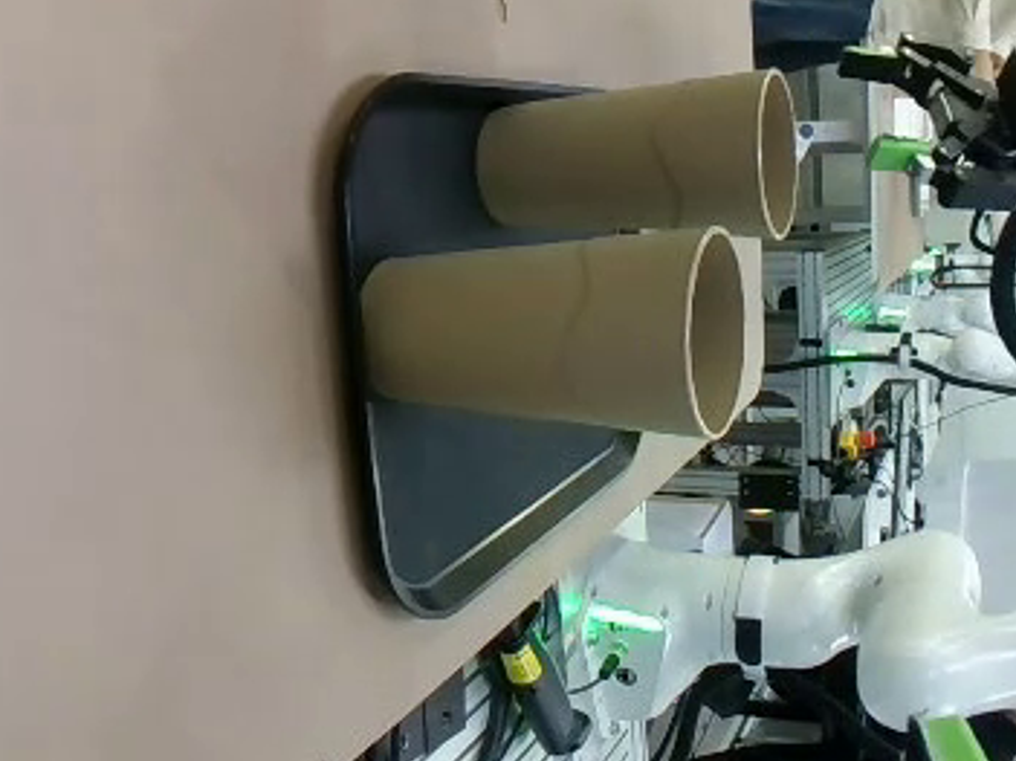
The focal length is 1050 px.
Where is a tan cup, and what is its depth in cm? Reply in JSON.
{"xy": [687, 151], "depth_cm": 48.2}
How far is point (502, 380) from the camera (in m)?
0.42
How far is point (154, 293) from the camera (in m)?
0.33
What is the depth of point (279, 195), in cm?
39.7
